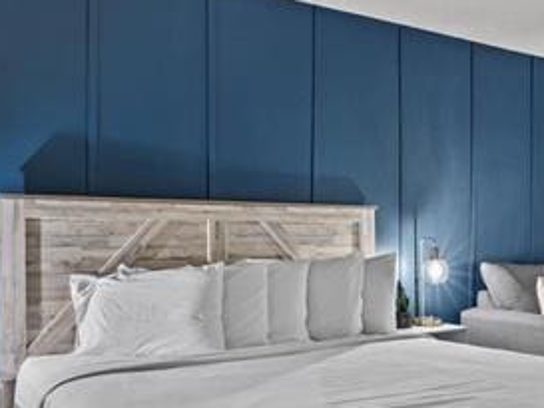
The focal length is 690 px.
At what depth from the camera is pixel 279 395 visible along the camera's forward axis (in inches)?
92.2

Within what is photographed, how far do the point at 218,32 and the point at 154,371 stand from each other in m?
1.99

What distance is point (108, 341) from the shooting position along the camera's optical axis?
9.76 feet

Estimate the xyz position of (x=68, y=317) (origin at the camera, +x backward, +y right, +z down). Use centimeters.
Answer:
(-324, -93, 53)

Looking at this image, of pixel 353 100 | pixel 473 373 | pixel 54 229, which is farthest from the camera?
pixel 353 100

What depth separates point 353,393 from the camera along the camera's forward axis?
2.40m

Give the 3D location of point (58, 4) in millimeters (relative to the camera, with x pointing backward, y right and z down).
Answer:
(-3459, -1020, -955)

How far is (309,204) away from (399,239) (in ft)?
2.66

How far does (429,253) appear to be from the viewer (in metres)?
4.71

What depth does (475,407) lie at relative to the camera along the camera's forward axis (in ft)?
7.20

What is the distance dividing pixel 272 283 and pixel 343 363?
666 millimetres

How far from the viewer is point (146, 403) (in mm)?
2252

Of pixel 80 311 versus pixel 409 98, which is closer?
pixel 80 311

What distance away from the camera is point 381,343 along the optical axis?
135 inches

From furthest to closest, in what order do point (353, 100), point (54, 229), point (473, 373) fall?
point (353, 100), point (54, 229), point (473, 373)

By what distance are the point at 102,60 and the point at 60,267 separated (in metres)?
1.06

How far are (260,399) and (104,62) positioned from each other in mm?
2028

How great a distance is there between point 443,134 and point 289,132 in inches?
51.2

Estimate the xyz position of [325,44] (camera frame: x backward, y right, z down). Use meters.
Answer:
(-4.33, 0.34, -0.98)

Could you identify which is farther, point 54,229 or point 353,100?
point 353,100

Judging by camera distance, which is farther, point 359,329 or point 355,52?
point 355,52

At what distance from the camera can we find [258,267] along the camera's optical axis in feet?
11.3

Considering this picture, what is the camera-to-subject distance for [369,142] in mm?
4517
